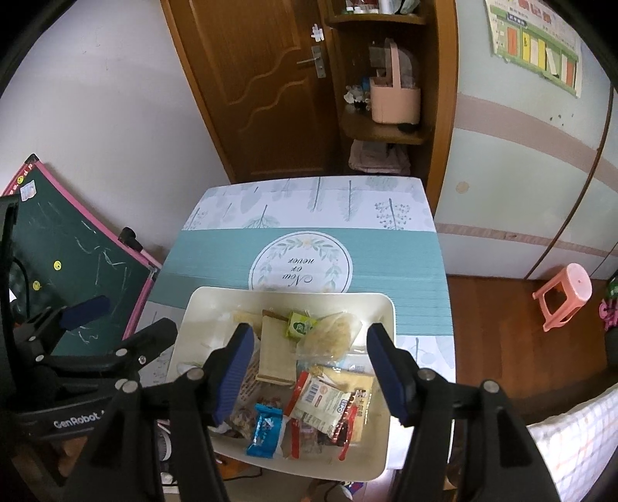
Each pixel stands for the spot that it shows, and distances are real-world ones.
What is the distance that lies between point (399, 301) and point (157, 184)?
123.9 cm

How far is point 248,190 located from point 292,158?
910 millimetres

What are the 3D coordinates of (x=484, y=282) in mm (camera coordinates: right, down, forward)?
(961, 88, 1038)

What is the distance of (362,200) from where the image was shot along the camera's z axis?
0.545m

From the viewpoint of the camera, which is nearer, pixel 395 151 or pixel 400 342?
pixel 400 342

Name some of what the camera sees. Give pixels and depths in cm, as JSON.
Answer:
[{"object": "green packet", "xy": [299, 324], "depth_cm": 35.1}, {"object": "cream tray", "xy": [382, 309], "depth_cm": 32.1}, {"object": "tan wafer bar", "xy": [274, 355], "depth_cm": 30.9}, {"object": "blue packet", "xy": [264, 428], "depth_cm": 24.8}]

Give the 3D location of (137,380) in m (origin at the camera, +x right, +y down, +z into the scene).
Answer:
(-0.084, 0.055, 0.082)

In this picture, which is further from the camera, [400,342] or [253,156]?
[253,156]

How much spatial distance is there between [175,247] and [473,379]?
1.264 metres

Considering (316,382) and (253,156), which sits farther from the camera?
(253,156)

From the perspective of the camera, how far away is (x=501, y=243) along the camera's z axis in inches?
32.42

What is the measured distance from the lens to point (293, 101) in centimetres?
108.9

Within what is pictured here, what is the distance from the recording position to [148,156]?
0.900 metres

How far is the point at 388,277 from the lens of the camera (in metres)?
0.416

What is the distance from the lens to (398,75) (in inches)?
20.96

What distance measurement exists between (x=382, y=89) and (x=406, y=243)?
558mm

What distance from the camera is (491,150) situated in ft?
1.701

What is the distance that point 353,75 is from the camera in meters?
0.895
